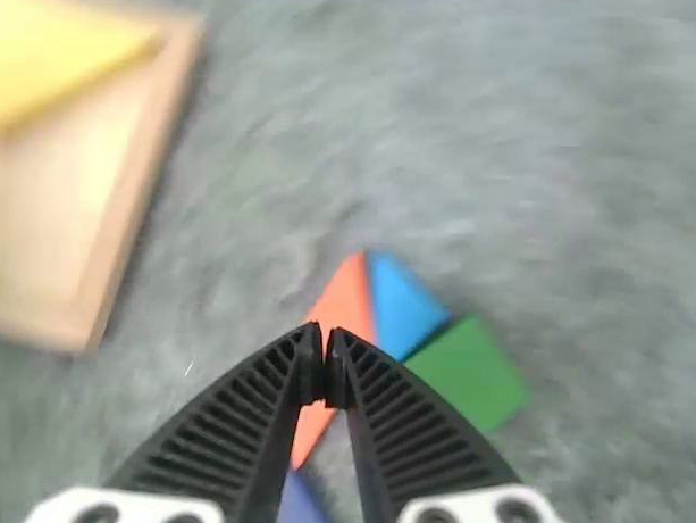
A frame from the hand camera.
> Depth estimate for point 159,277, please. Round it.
0.19 metres
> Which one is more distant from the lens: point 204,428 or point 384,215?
point 384,215
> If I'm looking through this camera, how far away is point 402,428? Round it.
0.09 metres
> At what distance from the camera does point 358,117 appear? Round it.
0.20 metres
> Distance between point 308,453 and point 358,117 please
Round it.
0.13 metres
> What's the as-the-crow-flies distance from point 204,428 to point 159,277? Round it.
0.11 metres
